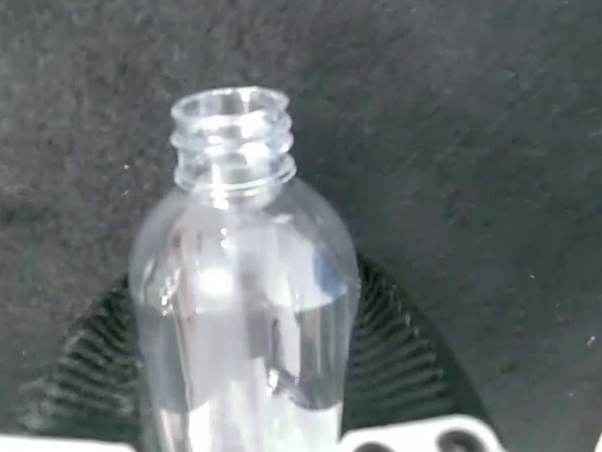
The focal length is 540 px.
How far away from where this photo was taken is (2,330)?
0.474ft

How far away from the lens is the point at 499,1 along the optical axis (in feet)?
0.374

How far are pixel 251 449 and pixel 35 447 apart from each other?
0.049 m

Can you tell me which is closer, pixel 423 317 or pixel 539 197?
pixel 423 317

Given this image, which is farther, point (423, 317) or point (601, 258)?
point (601, 258)

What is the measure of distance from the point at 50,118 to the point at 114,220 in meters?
0.028

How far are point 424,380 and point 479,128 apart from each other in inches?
2.46

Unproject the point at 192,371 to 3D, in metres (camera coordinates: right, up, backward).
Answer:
(-0.021, -0.029, -0.109)

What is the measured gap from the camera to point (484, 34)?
11.7 cm

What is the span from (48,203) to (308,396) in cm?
7.6

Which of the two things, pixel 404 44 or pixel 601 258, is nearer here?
pixel 404 44

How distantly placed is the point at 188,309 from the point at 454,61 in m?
0.077

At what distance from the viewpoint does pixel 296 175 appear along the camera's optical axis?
0.129 meters

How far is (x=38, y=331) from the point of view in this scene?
0.145 m

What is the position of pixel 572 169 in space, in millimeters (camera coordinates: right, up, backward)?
(65, 14, -133)

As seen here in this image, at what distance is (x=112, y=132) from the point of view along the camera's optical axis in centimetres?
12.1

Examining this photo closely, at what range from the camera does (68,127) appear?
120mm

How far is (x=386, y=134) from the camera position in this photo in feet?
0.412

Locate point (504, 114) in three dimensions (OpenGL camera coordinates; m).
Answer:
(0.046, 0.026, -0.126)

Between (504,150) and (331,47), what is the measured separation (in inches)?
1.90

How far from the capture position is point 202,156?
0.347 ft
